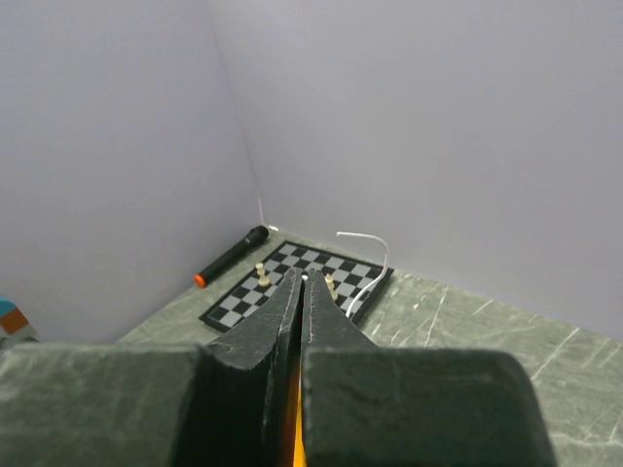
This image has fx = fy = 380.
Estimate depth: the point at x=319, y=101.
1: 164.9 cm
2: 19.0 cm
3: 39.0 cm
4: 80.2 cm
4
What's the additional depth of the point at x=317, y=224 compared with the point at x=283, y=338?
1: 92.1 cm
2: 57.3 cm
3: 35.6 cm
1
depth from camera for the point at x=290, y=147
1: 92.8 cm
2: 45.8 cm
1
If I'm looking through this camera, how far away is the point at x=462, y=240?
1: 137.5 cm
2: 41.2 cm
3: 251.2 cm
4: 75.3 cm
4
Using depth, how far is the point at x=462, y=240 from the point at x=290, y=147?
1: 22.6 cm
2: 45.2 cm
2
